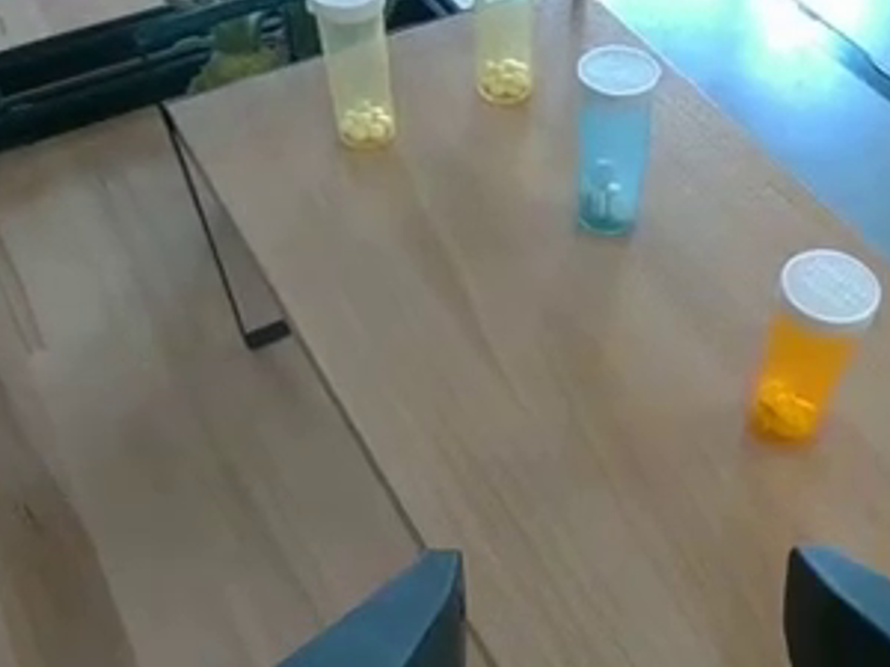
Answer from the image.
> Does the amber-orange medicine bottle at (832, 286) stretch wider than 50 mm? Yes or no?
No.
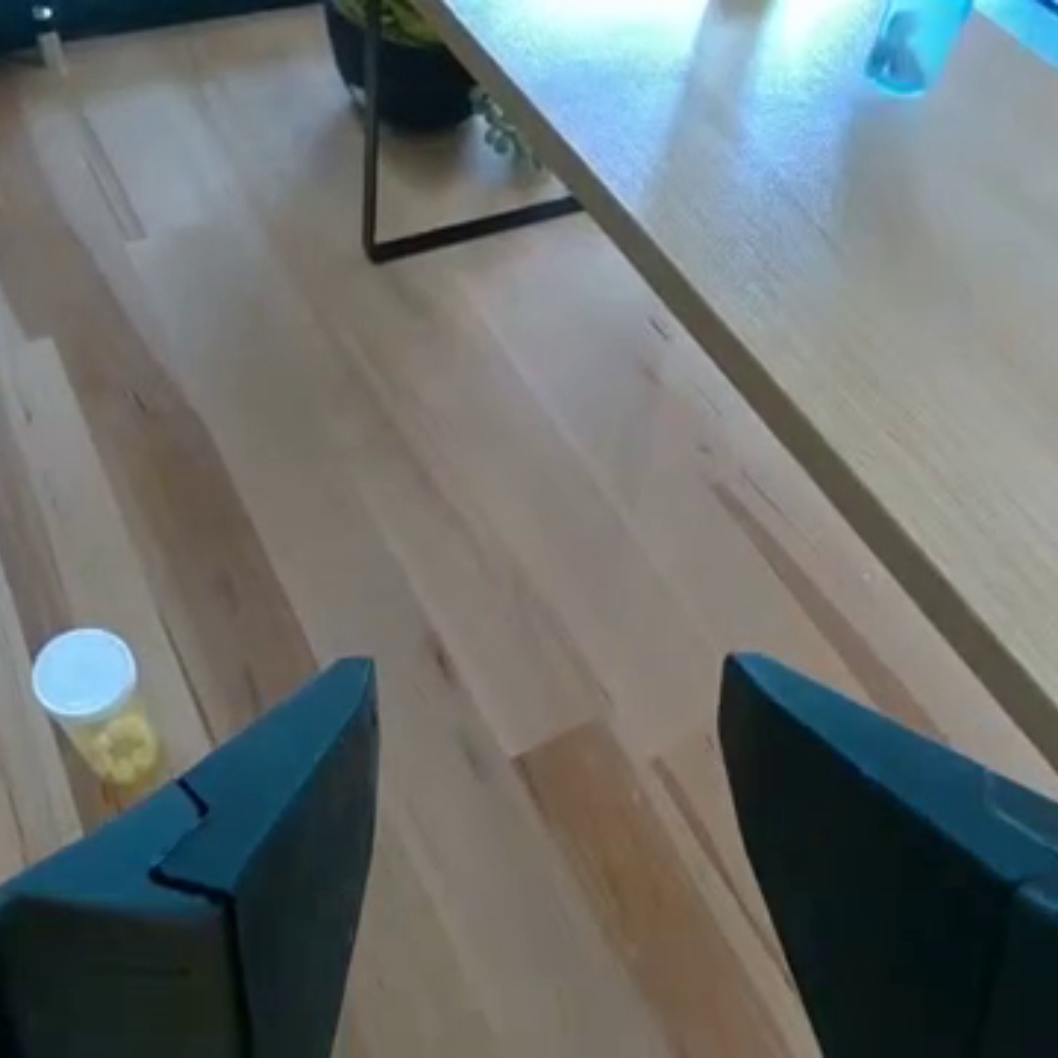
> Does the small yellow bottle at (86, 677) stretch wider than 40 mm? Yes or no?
No.
